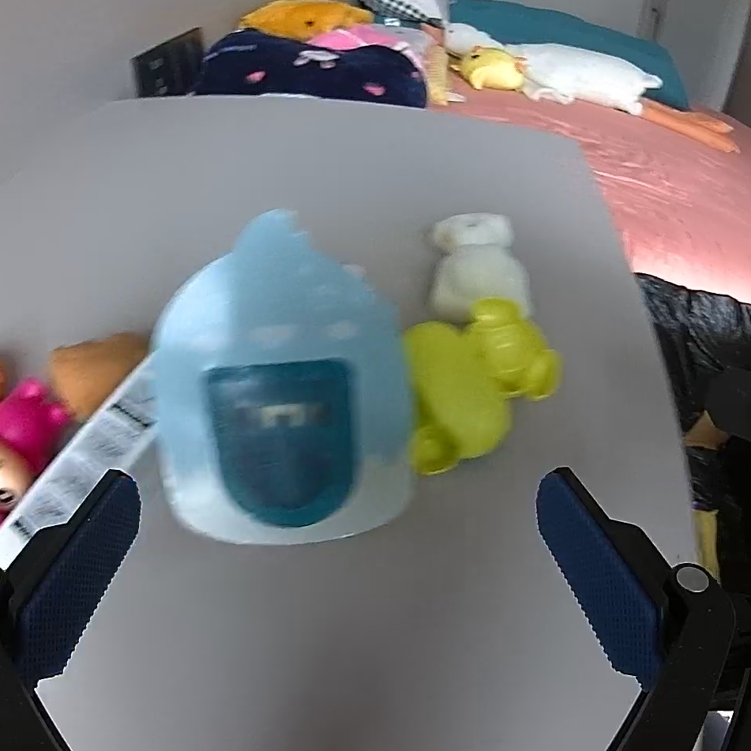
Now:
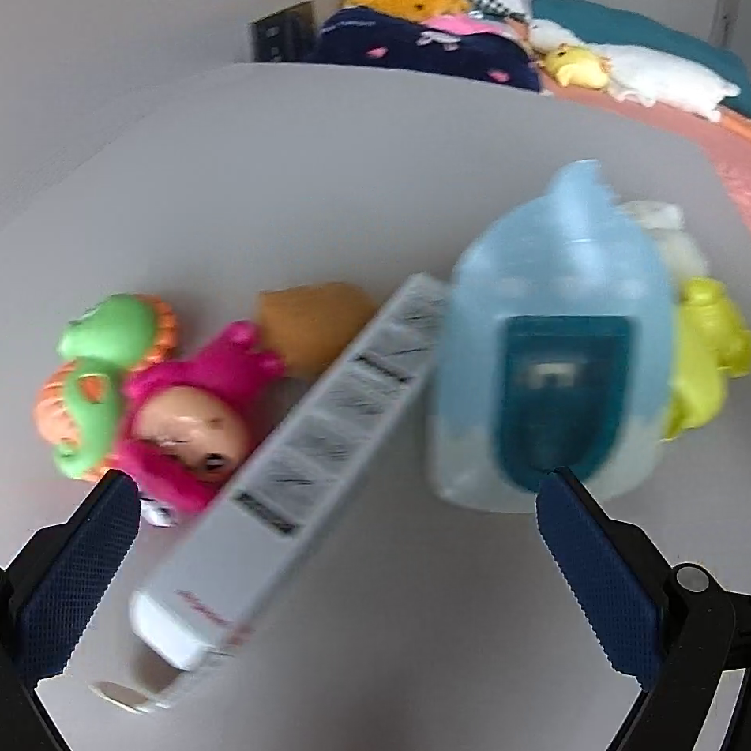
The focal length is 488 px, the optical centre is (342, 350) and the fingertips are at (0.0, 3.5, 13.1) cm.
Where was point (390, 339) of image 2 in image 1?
[144, 387]
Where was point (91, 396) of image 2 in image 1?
out of view
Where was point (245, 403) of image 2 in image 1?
[30, 447]
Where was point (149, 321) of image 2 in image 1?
out of view
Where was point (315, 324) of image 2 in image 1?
[93, 375]
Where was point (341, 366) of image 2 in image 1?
[99, 413]
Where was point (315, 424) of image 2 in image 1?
[73, 465]
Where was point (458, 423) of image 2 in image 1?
[183, 466]
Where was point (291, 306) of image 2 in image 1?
[73, 361]
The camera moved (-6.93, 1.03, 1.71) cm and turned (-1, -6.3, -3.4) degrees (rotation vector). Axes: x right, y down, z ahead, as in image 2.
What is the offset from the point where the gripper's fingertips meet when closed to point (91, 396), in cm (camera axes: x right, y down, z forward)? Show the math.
Match in image 1: out of view, so can't triangulate
Depth ≈ 14.5 cm
Right of the camera ≈ -8.2 cm
Down from the camera ≈ 1.5 cm
Offset = (right, down, depth) − fingertips = (-8.2, 1.5, 14.5) − (0.0, 3.5, 13.1) = (-8.2, -2.0, 1.4) cm
Is that point where the fingertips would close? no
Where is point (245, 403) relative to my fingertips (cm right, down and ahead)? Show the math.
Match in image 1: (30, 447)
Lens distortion: too large to triangulate
Depth ≈ 14.8 cm
Right of the camera = (x − centre x) × depth ÷ focal length = (245 − 342) × 14.8 ÷ 488 = -2.9 cm
Down from the camera = (y − centre y) × depth ÷ focal length = (403 − 350) × 14.8 ÷ 488 = 1.6 cm
Offset = (right, down, depth) − fingertips = (-2.9, 1.6, 14.8) − (0.0, 3.5, 13.1) = (-2.9, -1.9, 1.7) cm
Is that point where the fingertips would close? no
